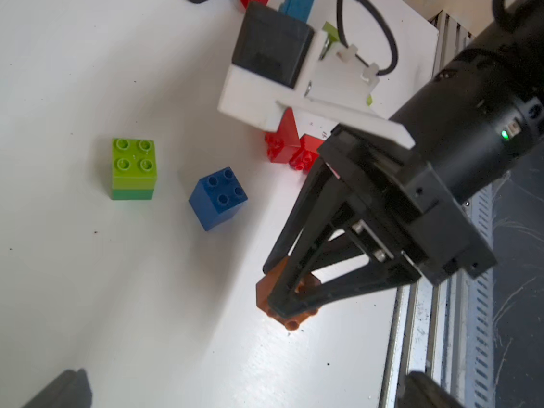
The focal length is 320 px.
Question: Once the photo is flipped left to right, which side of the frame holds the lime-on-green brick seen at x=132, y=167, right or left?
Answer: right

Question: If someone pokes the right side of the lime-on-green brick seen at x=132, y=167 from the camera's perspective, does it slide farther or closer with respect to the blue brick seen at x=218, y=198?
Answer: farther

